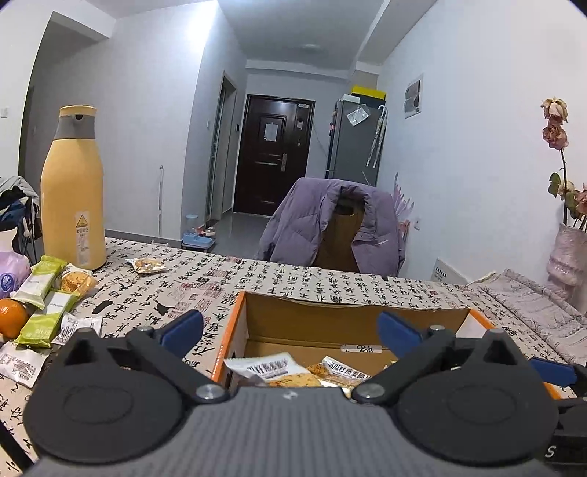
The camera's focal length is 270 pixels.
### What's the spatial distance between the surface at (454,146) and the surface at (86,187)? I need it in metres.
approximately 1.706 metres

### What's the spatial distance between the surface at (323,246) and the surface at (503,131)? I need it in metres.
approximately 1.015 metres

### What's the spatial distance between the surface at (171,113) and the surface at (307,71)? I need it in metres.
approximately 2.642 metres

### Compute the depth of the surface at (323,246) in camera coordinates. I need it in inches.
approximately 46.4 inches

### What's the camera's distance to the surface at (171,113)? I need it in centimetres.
approximately 229.1 centimetres

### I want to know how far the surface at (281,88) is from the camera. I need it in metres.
approximately 4.133 metres

